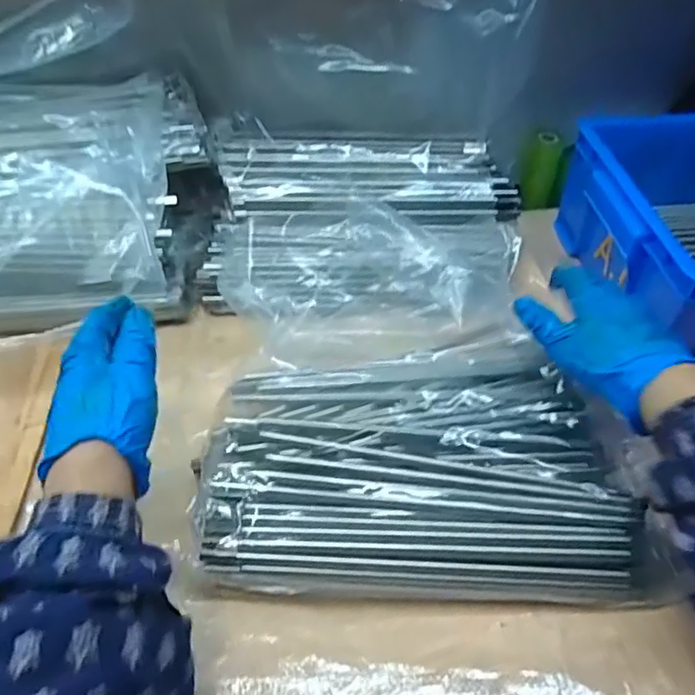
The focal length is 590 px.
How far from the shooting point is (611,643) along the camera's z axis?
14.29 inches

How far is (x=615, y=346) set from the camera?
0.379 meters

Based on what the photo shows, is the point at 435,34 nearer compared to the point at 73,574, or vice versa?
the point at 73,574

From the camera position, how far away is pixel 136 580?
281 mm

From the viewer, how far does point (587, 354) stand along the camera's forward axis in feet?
1.276

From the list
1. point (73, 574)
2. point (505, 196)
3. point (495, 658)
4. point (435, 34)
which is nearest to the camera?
point (73, 574)

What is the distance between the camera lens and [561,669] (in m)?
0.344

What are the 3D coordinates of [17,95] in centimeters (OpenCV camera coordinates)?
(-27.8, -21.2, 49.3)

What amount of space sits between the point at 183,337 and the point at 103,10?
27.0cm

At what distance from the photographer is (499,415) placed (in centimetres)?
44.0

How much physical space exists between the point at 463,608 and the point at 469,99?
0.439m

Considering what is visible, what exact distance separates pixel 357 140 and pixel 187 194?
18.1cm

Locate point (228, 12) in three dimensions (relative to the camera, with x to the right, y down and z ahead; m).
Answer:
(-0.108, -0.303, 0.531)

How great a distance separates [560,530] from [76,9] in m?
0.522

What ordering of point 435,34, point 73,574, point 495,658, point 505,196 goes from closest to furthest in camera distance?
point 73,574, point 495,658, point 435,34, point 505,196

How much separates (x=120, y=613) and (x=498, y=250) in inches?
17.18

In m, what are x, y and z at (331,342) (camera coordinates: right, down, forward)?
(-0.015, -0.004, 0.529)

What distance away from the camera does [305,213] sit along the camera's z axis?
1.840 ft

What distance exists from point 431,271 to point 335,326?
99 millimetres

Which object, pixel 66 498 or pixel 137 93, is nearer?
pixel 66 498

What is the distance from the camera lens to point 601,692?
0.337m

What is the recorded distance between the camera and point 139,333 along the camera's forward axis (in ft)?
1.132
